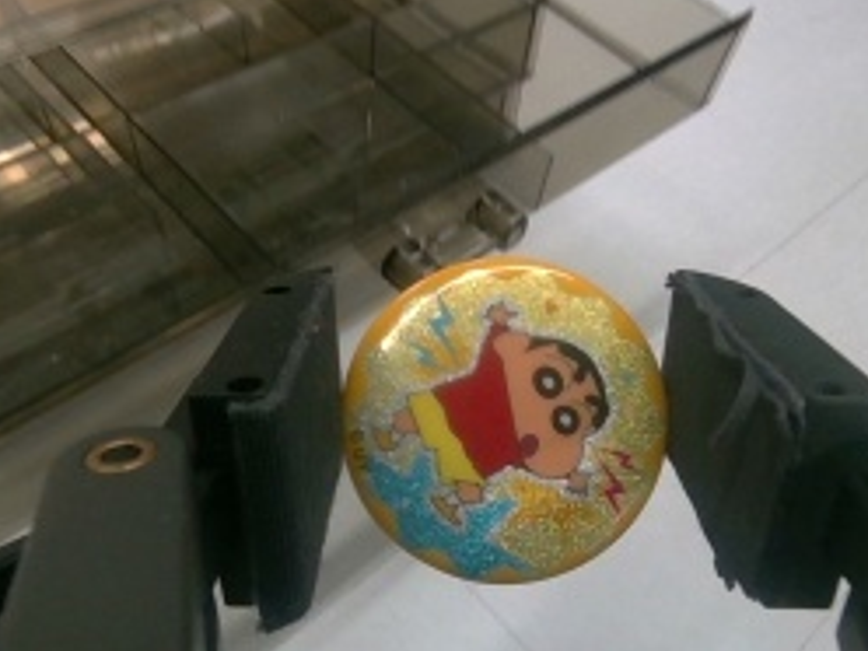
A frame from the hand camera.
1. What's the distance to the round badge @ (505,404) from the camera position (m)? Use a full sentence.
The camera sees the round badge @ (505,404) at a depth of 0.092 m.
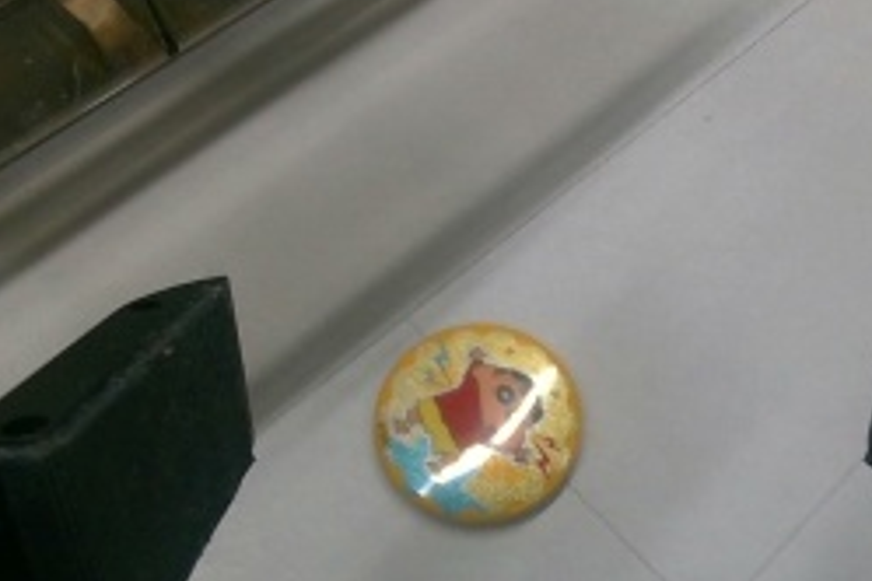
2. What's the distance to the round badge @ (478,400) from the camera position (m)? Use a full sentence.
The camera sees the round badge @ (478,400) at a depth of 0.160 m.
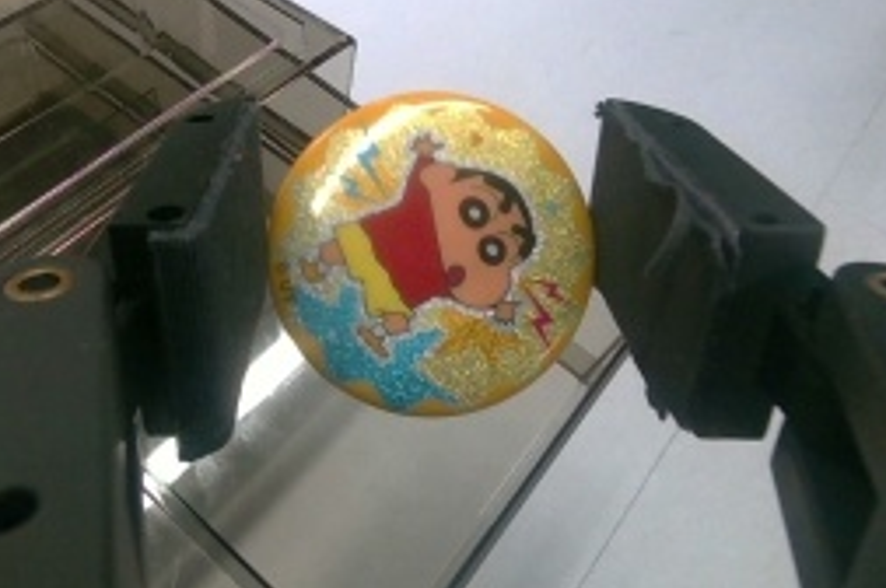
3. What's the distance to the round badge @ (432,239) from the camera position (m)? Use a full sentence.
The camera sees the round badge @ (432,239) at a depth of 0.092 m.
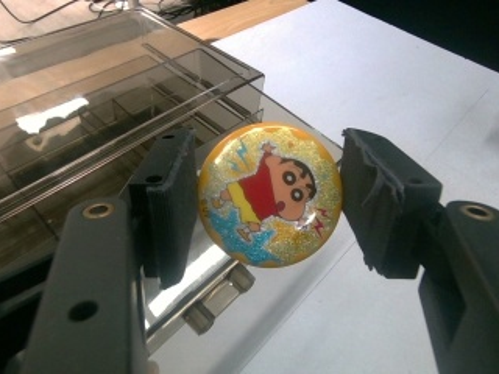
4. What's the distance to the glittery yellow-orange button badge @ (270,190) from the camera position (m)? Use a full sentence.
The camera sees the glittery yellow-orange button badge @ (270,190) at a depth of 0.092 m.
